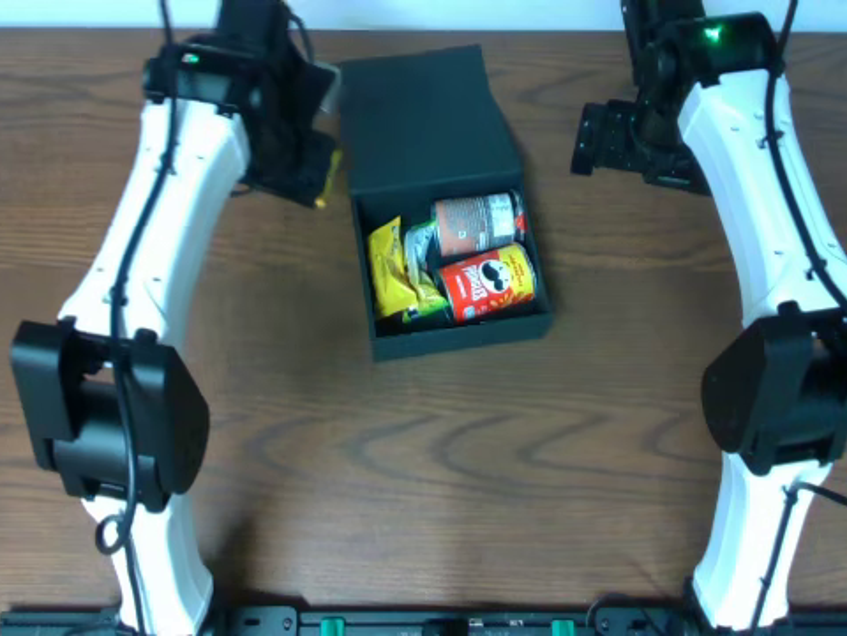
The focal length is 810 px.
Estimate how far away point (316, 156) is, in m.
0.73
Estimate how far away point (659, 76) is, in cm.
57.8
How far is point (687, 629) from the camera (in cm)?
69.5
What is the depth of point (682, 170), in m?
0.74
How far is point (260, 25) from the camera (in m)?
0.62
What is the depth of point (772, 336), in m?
0.48
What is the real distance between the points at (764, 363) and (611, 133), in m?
0.33
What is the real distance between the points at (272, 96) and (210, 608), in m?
0.43
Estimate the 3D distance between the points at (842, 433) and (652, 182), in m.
0.31
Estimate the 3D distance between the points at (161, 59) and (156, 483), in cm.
28.8
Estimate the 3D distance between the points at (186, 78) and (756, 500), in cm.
49.8
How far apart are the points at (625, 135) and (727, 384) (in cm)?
30.0
